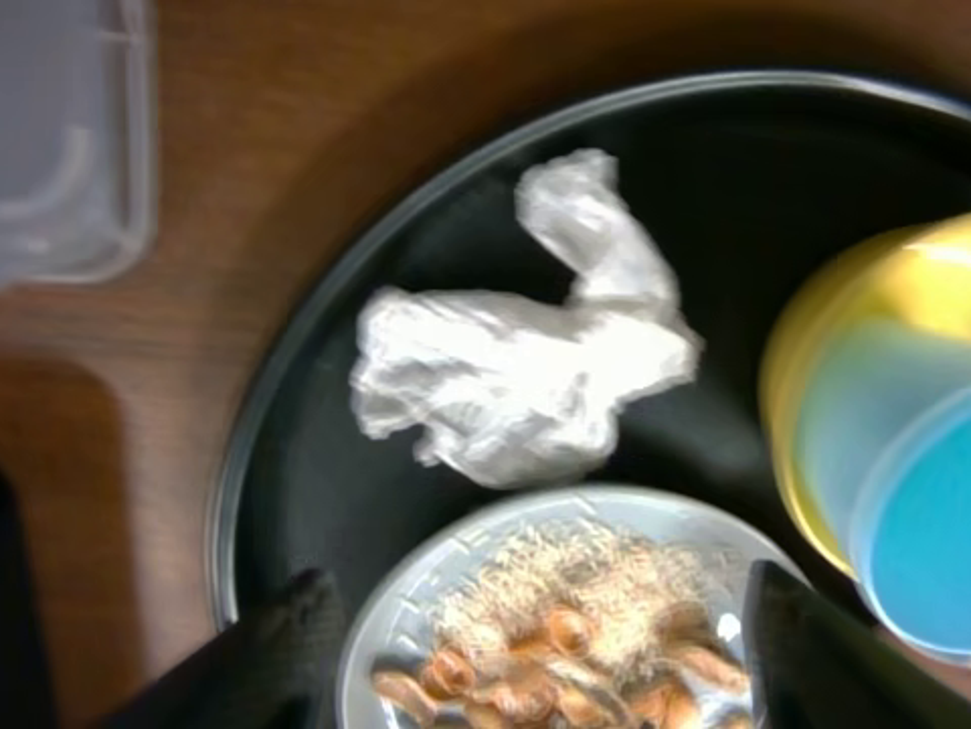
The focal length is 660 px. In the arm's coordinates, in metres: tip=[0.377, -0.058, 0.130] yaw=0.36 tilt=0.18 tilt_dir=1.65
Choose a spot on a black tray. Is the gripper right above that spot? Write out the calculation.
Black tray: pixel (781, 163)
Going straight down, the gripper lands at: (526, 364)
Offset right in the picture ≈ 0.083 m
Offset up in the picture ≈ 0.064 m
Picture right, in the arm's axes = (cos(yaw), sin(yaw)) = (cos(0.36), sin(0.36)) = (0.936, 0.352)
Picture up, in the arm's axes = (-sin(yaw), cos(yaw)) = (-0.352, 0.936)
Move = offset right × picture right + offset up × picture up = 0.083 × (0.936, 0.352) + 0.064 × (-0.352, 0.936) = (0.055, 0.089) m
Target = tip + move = (0.377, -0.058) + (0.055, 0.089) = (0.432, 0.031) m
Length of the move = √(0.055² + 0.089²) = 0.105 m
Lined up (within 0.02 m)? 0.105 ≥ 0.02, so no
